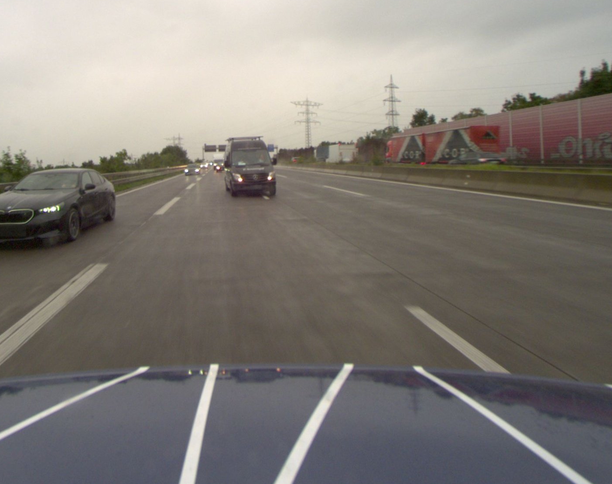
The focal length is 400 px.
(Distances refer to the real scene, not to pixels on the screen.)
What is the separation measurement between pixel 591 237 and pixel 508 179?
8.21m

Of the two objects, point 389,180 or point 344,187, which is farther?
point 389,180

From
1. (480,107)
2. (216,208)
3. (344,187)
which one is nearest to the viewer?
(216,208)

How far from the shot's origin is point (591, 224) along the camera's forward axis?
10409 millimetres

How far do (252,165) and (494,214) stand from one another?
1079 cm

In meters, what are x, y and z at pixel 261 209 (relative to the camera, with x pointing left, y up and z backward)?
(1.56, 1.09, -13.32)

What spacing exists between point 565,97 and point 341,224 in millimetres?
48988

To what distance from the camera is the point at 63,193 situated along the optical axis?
830cm

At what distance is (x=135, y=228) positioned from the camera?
9.70 metres

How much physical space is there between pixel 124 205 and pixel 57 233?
8680 millimetres

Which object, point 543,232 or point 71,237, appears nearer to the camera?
point 71,237

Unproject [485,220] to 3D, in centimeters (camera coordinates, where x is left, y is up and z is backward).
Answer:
(-421, 66, -1108)

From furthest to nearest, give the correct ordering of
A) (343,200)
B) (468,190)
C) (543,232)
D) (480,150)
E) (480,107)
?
(480,107) > (480,150) > (468,190) > (343,200) > (543,232)

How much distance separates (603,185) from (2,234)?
15.3 m

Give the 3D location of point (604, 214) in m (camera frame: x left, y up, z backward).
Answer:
(-7.19, 0.88, -11.96)

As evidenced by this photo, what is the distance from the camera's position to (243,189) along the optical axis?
1877cm

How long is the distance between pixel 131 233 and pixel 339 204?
7.69 metres

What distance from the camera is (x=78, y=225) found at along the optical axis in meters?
7.64

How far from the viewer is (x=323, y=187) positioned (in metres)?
21.6

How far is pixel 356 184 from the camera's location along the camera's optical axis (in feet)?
77.6

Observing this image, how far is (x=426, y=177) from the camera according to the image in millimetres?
22316

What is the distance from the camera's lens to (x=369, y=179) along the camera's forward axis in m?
27.4

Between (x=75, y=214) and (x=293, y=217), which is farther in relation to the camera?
(x=293, y=217)
